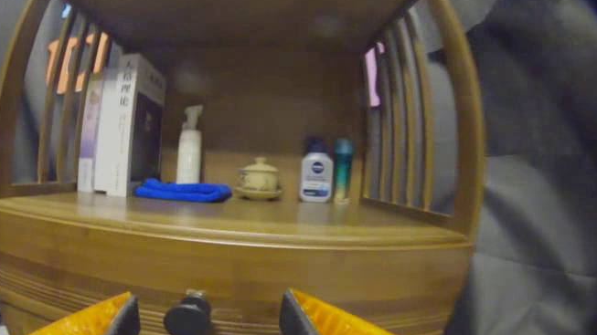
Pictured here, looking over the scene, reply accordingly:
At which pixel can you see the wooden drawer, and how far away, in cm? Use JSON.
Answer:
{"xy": [224, 277], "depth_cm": 22.6}

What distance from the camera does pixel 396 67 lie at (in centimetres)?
45.2

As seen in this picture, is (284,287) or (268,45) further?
(268,45)

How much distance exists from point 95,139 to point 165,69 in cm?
27.0

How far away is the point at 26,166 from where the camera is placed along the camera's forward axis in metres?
0.831

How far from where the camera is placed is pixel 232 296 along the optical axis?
0.227m

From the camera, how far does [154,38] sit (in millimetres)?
515

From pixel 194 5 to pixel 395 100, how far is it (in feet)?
1.252

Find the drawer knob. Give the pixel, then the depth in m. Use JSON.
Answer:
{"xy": [186, 318], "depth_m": 0.181}

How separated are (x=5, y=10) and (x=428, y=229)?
1.627 meters

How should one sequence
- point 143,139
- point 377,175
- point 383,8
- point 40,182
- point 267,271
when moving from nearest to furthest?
point 267,271
point 40,182
point 383,8
point 143,139
point 377,175

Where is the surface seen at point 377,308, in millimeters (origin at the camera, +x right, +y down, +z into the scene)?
(86, 149, 245)

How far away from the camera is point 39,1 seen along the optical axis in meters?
0.227

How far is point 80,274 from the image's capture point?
0.205m

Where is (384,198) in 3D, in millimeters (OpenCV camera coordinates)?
(156, 60, 507)

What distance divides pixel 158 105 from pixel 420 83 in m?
0.475

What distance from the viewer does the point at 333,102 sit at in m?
0.624

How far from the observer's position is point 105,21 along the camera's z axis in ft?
1.321

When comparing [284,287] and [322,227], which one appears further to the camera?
[322,227]
